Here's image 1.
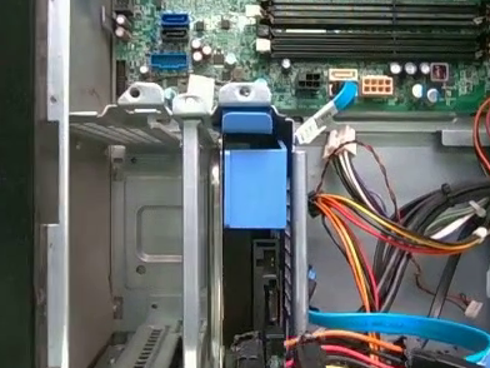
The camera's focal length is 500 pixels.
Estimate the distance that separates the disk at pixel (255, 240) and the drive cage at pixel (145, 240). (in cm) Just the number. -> 16.6
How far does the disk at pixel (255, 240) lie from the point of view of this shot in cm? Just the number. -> 17.0
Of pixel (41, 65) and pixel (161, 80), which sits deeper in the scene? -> pixel (161, 80)
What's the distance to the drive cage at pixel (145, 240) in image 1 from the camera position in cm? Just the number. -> 32.0
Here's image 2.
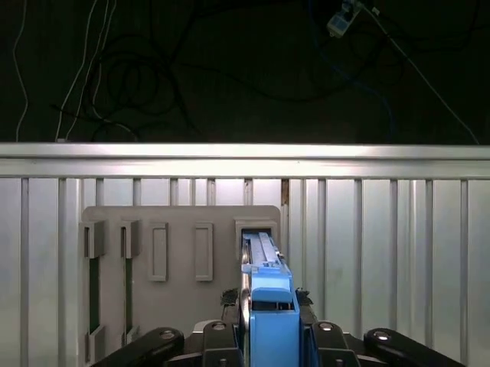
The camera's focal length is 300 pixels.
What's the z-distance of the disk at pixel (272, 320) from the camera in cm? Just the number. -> 12.6
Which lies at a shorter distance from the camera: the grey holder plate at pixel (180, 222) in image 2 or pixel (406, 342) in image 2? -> pixel (406, 342) in image 2
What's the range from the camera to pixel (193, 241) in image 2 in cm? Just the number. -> 31.4
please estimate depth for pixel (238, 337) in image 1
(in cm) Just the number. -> 16.8
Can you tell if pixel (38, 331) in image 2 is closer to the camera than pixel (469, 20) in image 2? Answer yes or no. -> yes
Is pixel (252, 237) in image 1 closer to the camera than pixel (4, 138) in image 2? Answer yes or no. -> yes
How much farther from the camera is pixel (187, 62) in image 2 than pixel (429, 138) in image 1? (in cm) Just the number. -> 83.7
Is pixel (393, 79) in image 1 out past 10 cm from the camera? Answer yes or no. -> yes
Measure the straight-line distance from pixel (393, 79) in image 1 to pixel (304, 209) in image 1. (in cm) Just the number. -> 15.8
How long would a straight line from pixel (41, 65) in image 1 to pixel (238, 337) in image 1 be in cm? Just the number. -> 10.8
